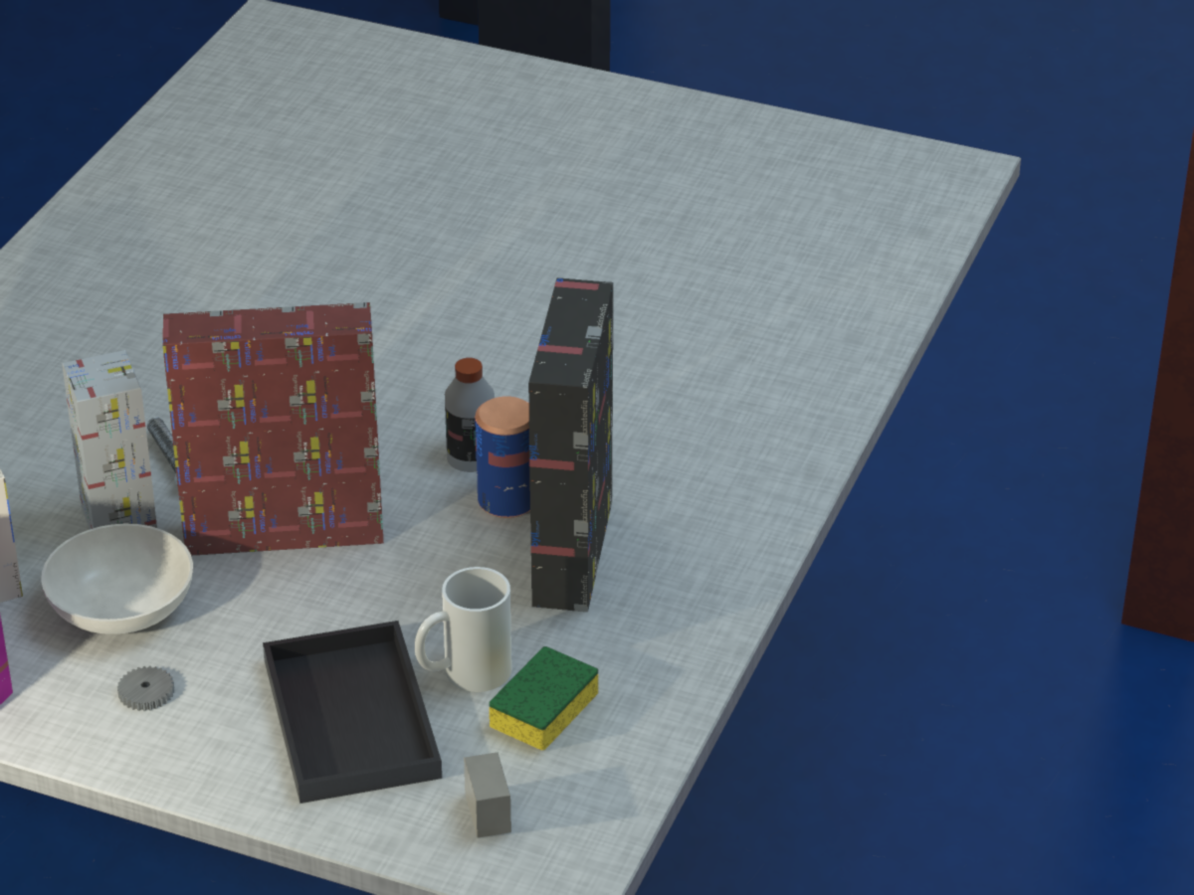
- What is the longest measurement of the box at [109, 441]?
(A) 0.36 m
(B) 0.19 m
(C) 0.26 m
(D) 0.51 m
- B
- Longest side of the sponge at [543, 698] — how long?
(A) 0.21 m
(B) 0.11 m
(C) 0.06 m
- B
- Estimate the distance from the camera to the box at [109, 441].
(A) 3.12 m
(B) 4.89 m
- A
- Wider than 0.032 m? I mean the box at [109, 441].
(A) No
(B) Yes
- B
